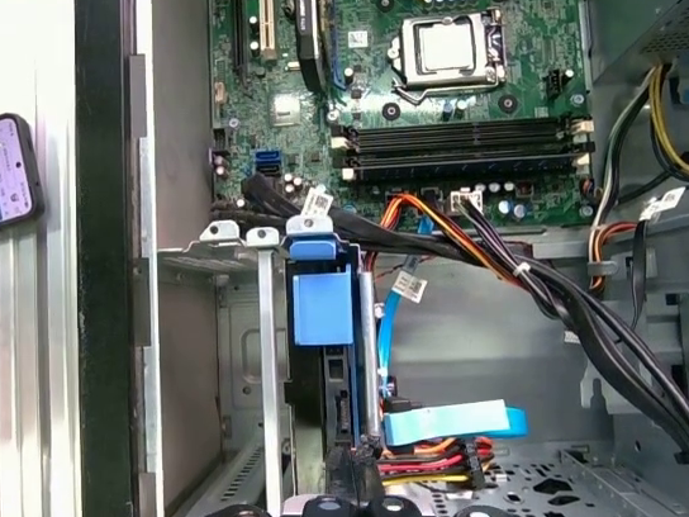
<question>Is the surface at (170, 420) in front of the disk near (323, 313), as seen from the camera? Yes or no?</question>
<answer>No.</answer>
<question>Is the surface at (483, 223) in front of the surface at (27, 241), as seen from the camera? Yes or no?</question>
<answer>Yes.</answer>
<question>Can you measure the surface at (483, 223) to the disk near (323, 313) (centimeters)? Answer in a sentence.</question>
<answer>The distance separating the surface at (483, 223) and the disk near (323, 313) is roughly 13.3 cm.</answer>
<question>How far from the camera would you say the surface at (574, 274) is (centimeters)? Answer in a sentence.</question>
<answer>The distance between the lens and the surface at (574, 274) is 33.2 cm.</answer>
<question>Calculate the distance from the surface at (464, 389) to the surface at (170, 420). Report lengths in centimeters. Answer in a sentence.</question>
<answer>The distance from the surface at (464, 389) to the surface at (170, 420) is 19.2 cm.</answer>
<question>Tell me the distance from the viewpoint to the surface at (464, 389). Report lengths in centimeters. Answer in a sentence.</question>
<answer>The surface at (464, 389) has a depth from the camera of 33.4 cm.</answer>
